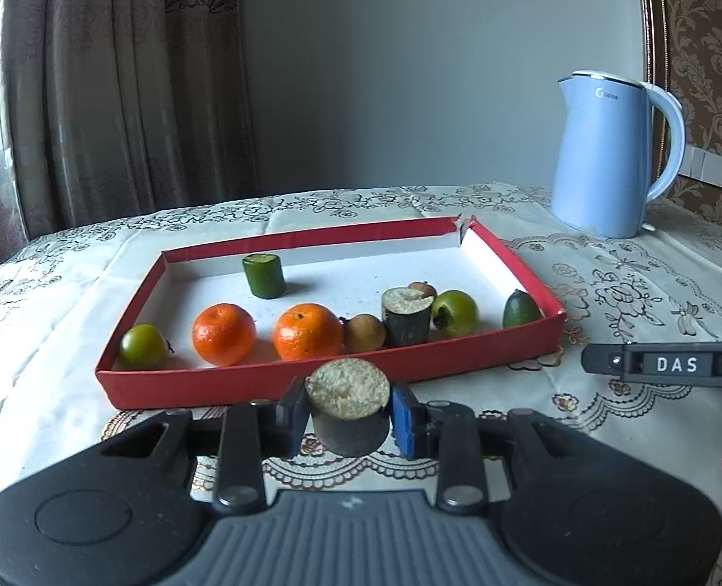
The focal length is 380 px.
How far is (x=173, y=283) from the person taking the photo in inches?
13.71

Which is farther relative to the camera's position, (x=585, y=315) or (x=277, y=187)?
(x=277, y=187)

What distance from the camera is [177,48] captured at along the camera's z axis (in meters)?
0.866

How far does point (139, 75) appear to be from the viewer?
0.694 metres

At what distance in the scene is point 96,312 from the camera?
30.8 centimetres

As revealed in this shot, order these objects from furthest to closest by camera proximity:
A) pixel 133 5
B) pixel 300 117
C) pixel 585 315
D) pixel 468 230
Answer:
pixel 300 117
pixel 133 5
pixel 468 230
pixel 585 315

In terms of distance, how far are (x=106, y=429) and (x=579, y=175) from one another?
59.3 centimetres

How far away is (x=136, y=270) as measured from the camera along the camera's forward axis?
382mm

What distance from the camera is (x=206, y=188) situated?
111.9 cm

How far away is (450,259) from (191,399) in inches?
10.81

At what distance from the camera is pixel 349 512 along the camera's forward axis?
0.186 ft

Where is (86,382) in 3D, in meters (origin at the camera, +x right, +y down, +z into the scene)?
(-0.204, 0.067, 0.226)

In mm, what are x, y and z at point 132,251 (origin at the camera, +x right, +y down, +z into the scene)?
(-292, -54, 425)

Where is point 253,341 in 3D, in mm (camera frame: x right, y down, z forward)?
(-72, 32, 248)

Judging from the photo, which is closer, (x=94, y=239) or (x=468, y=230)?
(x=468, y=230)

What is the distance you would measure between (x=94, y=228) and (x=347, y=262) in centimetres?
48.1

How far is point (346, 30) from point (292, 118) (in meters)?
0.344

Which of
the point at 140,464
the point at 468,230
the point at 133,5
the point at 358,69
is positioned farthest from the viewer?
the point at 358,69

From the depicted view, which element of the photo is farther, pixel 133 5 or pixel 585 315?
pixel 133 5

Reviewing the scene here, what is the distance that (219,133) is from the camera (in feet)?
3.618

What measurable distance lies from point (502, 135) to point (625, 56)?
1.548 feet

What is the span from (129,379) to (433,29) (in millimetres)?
1113

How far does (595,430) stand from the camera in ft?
0.611
